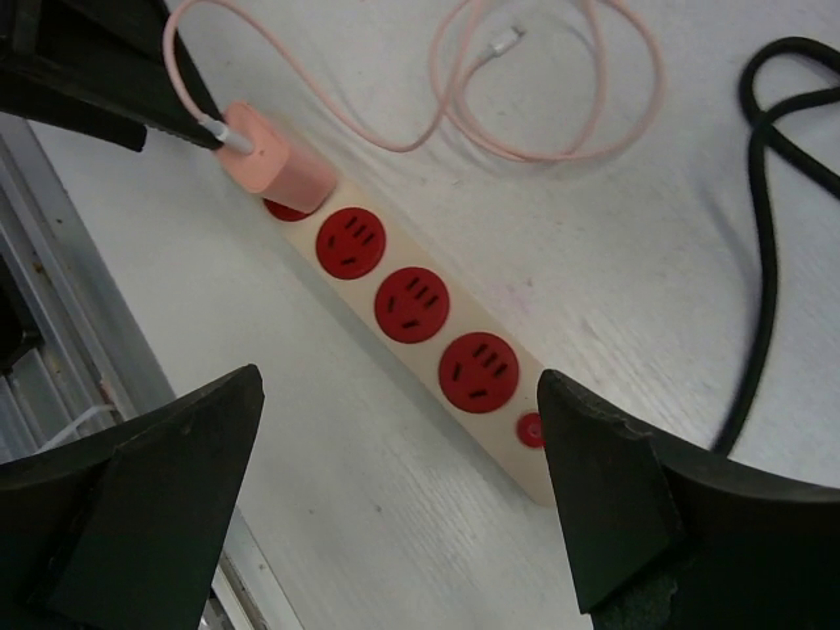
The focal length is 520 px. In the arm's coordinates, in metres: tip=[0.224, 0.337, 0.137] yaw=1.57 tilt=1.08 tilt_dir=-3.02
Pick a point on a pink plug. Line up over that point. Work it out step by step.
Pink plug: at (281, 171)
Where the gripper would land: (449, 392)
Offset right in the picture ~ -0.064 m
Offset up in the picture ~ 0.092 m
Picture right, in the arm's axes = (cos(yaw), sin(yaw)) = (cos(1.57), sin(1.57)) = (0.001, 1.000)
Picture up, in the arm's axes = (-sin(yaw), cos(yaw)) = (-1.000, 0.001)
Move = offset right * picture right + offset up * picture up = -0.064 * (0.001, 1.000) + 0.092 * (-1.000, 0.001) = (-0.092, -0.064) m
Target = tip + move = (0.224, 0.337) + (-0.092, -0.064) = (0.132, 0.273) m
Length of the move = sqrt((-0.092)**2 + (-0.064)**2) = 0.112 m
Already lined up (within 0.02 m)? 0.112 >= 0.02, so no
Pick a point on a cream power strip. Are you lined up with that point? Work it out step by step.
Cream power strip: at (424, 315)
Where the gripper would land: (449, 392)
Offset right in the picture ~ -0.012 m
Offset up in the picture ~ 0.036 m
Picture right, in the arm's axes = (cos(yaw), sin(yaw)) = (cos(1.57), sin(1.57)) = (0.001, 1.000)
Picture up, in the arm's axes = (-sin(yaw), cos(yaw)) = (-1.000, 0.001)
Move = offset right * picture right + offset up * picture up = -0.012 * (0.001, 1.000) + 0.036 * (-1.000, 0.001) = (-0.036, -0.012) m
Target = tip + move = (0.224, 0.337) + (-0.036, -0.012) = (0.188, 0.325) m
Length of the move = sqrt((-0.036)**2 + (-0.012)**2) = 0.038 m
Lined up (within 0.02 m)? 0.038 >= 0.02, so no
